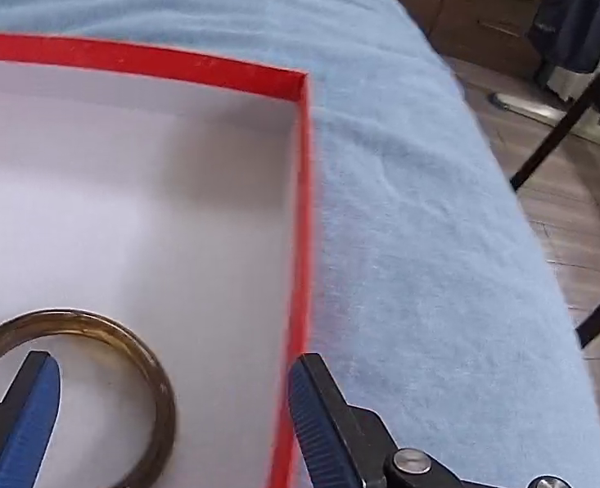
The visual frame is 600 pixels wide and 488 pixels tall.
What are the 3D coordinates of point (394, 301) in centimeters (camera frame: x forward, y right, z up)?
(20.6, 3.9, -2.3)

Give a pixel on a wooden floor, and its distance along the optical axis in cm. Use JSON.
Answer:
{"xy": [596, 198], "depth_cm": 131.3}

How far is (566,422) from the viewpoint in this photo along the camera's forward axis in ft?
0.651

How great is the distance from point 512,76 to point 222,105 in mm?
1742

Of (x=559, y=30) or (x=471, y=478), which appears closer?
(x=471, y=478)

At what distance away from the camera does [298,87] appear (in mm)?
223

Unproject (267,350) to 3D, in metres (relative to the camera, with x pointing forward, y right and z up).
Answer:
(0.176, -0.011, -0.037)

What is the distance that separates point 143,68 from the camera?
0.220m

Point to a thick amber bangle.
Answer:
[153,371]

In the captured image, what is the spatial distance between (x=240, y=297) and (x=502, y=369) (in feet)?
0.382

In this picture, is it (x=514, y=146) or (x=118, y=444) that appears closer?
(x=118, y=444)

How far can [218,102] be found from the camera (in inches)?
9.12

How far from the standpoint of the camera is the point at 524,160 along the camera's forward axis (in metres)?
1.316

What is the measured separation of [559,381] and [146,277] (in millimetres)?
192

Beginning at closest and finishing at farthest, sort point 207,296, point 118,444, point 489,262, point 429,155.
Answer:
1. point 118,444
2. point 207,296
3. point 489,262
4. point 429,155

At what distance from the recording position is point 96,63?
0.707 feet

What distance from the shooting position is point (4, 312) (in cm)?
16.0

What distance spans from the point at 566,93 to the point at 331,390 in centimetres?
183.7

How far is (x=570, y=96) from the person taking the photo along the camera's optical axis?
156.4 centimetres
